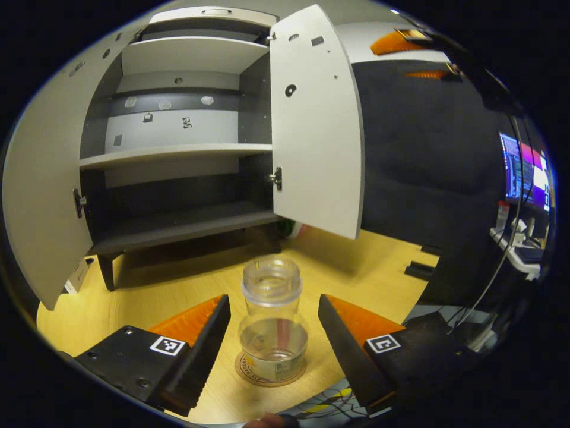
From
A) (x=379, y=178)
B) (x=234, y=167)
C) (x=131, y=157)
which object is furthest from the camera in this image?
(x=379, y=178)

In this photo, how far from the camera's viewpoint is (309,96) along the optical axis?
31.7 cm

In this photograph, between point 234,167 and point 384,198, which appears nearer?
point 234,167

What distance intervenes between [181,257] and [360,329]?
516mm

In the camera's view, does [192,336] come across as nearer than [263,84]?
Yes

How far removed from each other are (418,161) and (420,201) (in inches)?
13.50

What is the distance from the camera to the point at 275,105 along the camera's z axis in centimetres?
41.0

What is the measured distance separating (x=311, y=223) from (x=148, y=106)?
66.8 centimetres

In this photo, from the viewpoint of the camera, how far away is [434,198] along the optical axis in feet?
3.357

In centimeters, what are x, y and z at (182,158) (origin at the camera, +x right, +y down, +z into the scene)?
(-28.1, -17.7, 45.2)

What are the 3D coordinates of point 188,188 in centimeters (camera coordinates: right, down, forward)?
(-31.8, -9.9, 56.6)

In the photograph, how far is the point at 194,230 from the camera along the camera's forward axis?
372 mm

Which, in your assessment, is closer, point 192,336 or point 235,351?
point 192,336

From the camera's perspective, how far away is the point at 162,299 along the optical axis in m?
0.288

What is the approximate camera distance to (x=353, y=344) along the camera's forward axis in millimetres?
70

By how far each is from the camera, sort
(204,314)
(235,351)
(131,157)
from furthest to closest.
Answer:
1. (131,157)
2. (235,351)
3. (204,314)

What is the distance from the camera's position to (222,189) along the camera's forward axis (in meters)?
0.642

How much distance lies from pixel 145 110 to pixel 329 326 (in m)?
0.753

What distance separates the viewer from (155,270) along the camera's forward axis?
38.3cm

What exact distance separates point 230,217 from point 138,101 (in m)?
0.570

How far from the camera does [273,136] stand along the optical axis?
0.440 metres

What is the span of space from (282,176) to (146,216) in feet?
1.396

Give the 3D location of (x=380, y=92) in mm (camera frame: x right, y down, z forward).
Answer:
(719, -1000, 979)
